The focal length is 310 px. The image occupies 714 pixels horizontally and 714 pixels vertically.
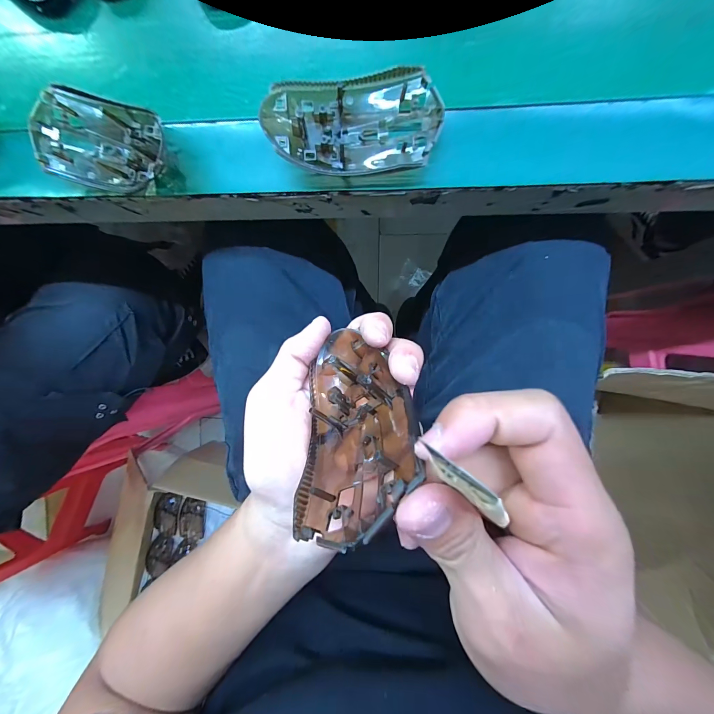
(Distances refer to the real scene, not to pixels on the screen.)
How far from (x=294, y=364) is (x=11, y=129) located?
12.52 inches

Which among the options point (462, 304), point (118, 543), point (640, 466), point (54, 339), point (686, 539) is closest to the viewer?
point (462, 304)

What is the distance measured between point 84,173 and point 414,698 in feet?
1.373

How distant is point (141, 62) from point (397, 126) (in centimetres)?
20.1

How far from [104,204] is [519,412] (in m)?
0.325

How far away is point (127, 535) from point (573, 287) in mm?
1052

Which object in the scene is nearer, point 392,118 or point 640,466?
point 392,118

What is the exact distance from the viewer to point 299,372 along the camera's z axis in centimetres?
17.7

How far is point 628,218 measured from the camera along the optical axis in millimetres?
832

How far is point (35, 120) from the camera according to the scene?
0.219 m

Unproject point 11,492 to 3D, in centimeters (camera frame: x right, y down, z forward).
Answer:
(-49.0, 19.3, 43.3)

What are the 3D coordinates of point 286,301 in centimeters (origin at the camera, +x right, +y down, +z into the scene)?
(-7.3, -5.7, 31.9)

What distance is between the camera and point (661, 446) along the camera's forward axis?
0.636 metres

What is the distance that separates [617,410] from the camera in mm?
709

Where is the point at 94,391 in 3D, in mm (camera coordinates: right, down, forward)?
(-390, 51, 453)

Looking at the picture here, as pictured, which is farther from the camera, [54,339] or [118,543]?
[118,543]

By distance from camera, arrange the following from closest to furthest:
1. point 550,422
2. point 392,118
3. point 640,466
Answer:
point 550,422 < point 392,118 < point 640,466

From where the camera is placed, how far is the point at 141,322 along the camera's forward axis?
44.4cm

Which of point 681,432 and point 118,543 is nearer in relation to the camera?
point 681,432

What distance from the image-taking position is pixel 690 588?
1.932 ft

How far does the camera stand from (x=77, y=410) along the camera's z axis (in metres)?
0.445

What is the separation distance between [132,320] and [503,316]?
483 mm

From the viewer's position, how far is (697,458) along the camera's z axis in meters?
0.578
